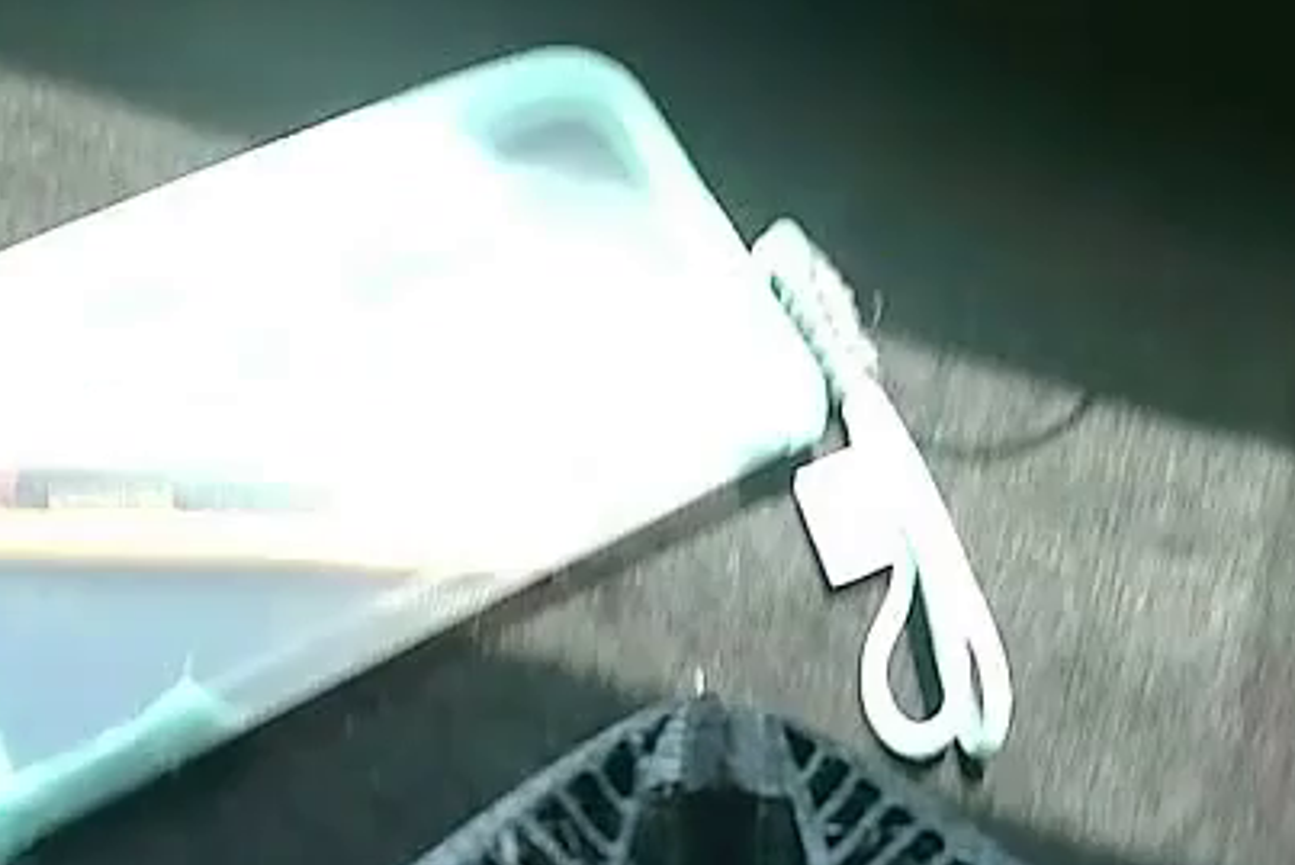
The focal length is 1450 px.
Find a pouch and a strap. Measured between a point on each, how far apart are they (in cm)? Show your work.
Pouch: at (319, 419), depth ≈ 36.7 cm
Strap: at (901, 606), depth ≈ 36.6 cm
Difference in the image plane ≈ 15.4 cm
Depth difference = 36.7 - 36.6 = 0.1 cm
Distance = sqrt(difference in the image plane^2 + depth difference^2) = sqrt(15.4^2 + 0.1^2) = 15.4 cm
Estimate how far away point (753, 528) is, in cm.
36.9
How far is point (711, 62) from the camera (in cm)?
41.4
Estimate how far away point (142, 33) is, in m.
0.399
